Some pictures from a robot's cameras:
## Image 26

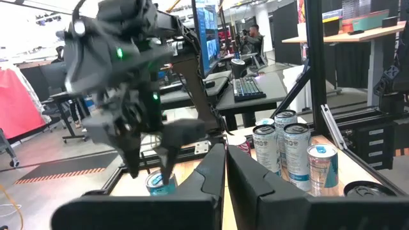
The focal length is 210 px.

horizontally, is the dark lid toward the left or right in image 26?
Right.

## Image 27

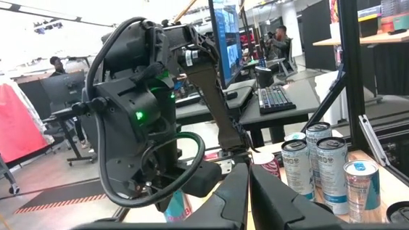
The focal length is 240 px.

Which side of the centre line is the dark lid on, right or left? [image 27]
Right.

